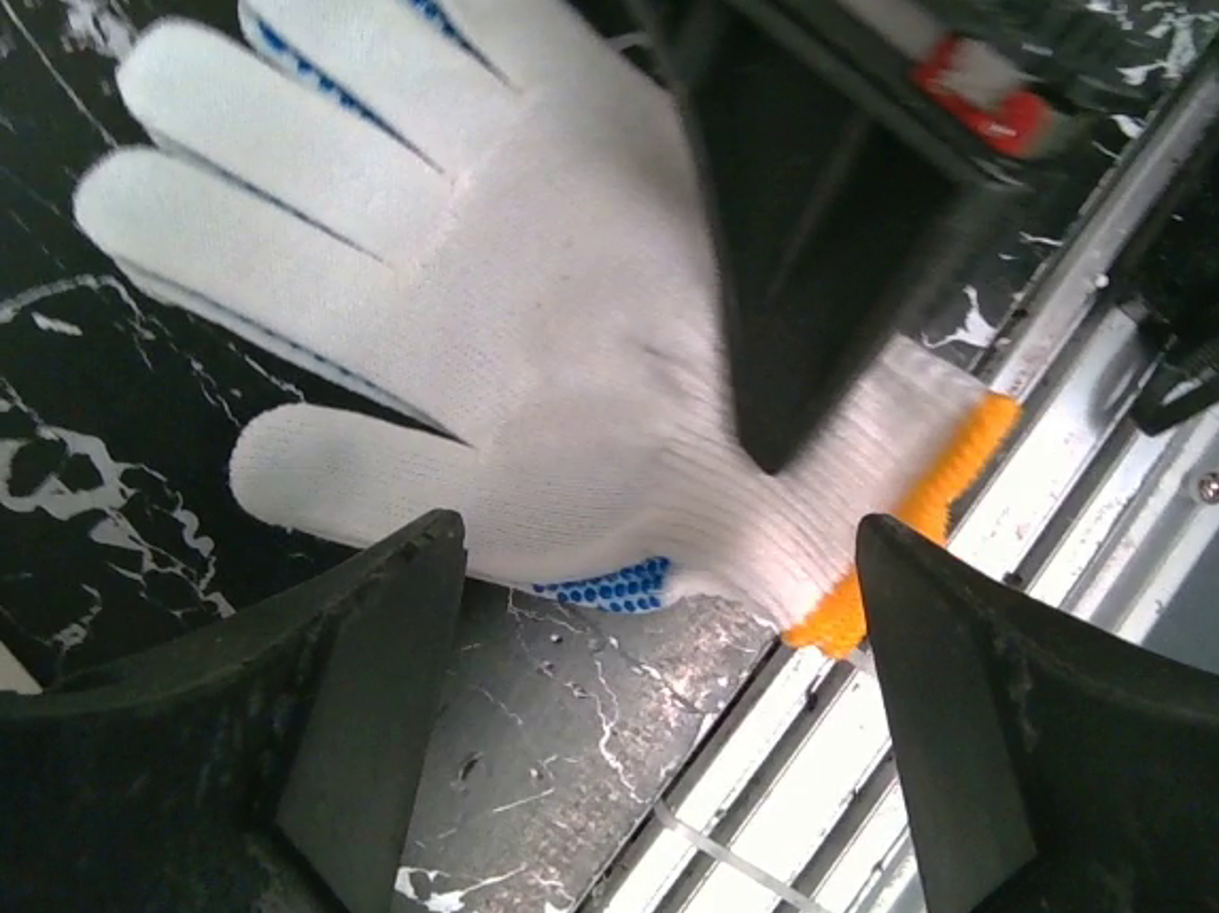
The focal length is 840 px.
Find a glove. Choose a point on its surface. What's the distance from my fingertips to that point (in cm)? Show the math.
Where the fingertips would meet: pixel (659, 532), depth ≈ 14.9 cm
Glove: pixel (432, 198), depth ≈ 21.6 cm
Ahead = object depth - fingertip depth = 21.6 - 14.9 = 6.7 cm
Right of the fingertips ≈ -5.9 cm
Down from the fingertips ≈ -7.8 cm
Straight-line distance = sqrt(ahead^2 + right^2 + down^2) = sqrt(6.7^2 + (-5.9)^2 + (-7.8)^2) = 11.9 cm
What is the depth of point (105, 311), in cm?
21.0
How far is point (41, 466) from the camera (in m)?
0.21
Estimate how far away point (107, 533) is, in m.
0.21
